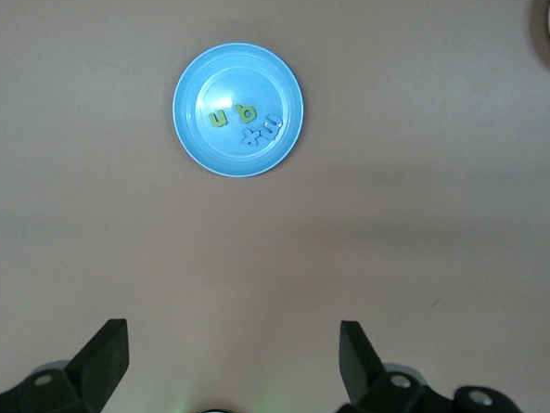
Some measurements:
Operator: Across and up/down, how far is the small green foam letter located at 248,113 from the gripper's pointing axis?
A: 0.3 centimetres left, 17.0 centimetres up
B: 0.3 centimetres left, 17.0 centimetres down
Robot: A
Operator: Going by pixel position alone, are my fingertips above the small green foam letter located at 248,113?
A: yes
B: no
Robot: B
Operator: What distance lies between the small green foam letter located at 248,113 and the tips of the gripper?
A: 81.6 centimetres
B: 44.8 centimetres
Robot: B
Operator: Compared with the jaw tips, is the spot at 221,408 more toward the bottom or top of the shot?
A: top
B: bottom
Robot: B
